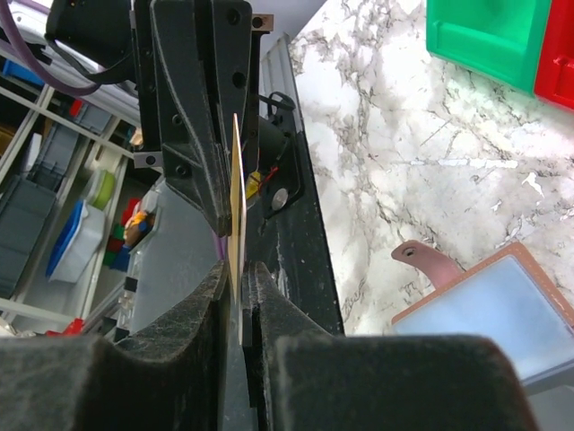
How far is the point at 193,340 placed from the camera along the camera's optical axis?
0.071m

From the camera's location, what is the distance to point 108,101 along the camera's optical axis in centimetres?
66.4

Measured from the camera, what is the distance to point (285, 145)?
0.516 m

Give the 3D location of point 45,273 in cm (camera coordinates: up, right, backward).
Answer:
(-30.7, -128.4, -195.6)

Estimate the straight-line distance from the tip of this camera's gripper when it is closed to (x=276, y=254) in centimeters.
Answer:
30.3

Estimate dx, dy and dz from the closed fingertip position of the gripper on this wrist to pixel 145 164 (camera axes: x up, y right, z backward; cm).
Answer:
(5.1, -6.9, -8.8)

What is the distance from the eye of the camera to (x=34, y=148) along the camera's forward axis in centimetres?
221.9

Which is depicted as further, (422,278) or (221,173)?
(422,278)

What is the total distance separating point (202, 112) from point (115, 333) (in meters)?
0.728

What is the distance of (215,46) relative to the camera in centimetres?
19.8

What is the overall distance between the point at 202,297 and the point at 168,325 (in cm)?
1.9

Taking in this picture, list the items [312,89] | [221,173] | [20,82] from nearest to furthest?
1. [221,173]
2. [312,89]
3. [20,82]

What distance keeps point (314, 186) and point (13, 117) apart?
2608mm

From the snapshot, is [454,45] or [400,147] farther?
[400,147]

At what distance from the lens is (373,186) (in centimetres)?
37.8

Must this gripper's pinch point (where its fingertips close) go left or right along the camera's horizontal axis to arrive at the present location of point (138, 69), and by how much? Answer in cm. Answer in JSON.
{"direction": "left", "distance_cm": 6.3}

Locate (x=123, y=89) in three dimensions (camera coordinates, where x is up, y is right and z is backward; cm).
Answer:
(22.0, -28.6, -65.7)

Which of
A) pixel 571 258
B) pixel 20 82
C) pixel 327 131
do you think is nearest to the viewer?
pixel 571 258

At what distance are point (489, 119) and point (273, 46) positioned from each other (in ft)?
1.683

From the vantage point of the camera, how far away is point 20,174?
2.101m

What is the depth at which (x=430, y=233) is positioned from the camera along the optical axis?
31.0 cm

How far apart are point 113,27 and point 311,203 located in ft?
0.866

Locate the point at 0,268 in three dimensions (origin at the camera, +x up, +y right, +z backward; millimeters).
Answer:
(-241, -1294, -1643)

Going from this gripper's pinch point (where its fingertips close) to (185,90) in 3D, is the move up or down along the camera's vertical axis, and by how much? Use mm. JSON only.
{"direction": "up", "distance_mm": 82}

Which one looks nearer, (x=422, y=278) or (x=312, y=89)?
(x=422, y=278)

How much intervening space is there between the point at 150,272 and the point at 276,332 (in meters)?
0.753

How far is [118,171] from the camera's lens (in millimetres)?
2579
